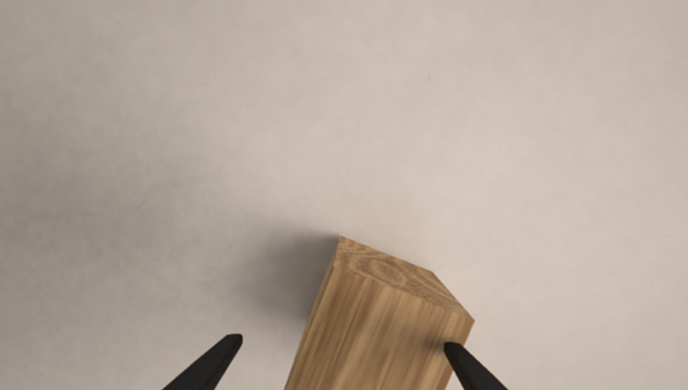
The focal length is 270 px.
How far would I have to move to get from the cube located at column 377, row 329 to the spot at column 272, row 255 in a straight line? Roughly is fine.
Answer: Roughly 3 inches
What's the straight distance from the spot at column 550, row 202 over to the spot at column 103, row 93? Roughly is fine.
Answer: Roughly 11 inches
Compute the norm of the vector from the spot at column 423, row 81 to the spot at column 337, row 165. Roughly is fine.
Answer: Roughly 3 inches
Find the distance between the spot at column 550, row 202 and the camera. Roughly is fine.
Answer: Roughly 6 inches
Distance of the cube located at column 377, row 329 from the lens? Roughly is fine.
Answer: Roughly 4 inches
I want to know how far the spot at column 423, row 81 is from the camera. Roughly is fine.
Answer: Roughly 6 inches
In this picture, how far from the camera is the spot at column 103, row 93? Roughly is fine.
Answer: Roughly 7 inches
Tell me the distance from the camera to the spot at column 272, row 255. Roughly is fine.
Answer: Roughly 7 inches
